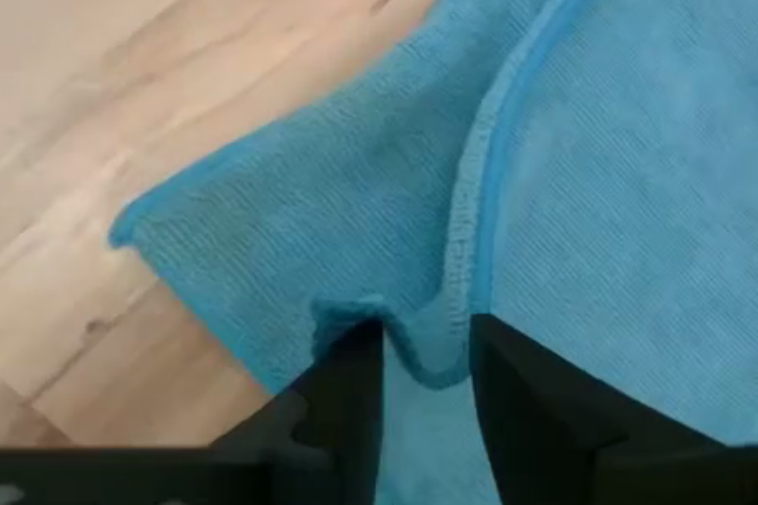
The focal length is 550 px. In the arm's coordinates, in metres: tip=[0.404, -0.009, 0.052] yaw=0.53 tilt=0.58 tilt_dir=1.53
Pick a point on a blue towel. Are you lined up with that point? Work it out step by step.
Blue towel: pixel (601, 170)
Where the gripper would land: (346, 333)
Gap right in the image: about 0.092 m
Gap up in the image: about 0.055 m
Image right, in the arm's axes = (cos(yaw), sin(yaw)) = (cos(0.53), sin(0.53)) = (0.863, 0.506)
Image up, in the arm's axes = (-sin(yaw), cos(yaw)) = (-0.506, 0.863)
Move = gap right * image right + gap up * image up = 0.092 * (0.863, 0.506) + 0.055 * (-0.506, 0.863) = (0.052, 0.094) m
Target = tip + move = (0.404, -0.009) + (0.052, 0.094) = (0.456, 0.085) m
Distance to move = sqrt(0.052^2 + 0.094^2) = 0.107 m
Lined up (within 0.02 m)? 0.107 >= 0.02, so no
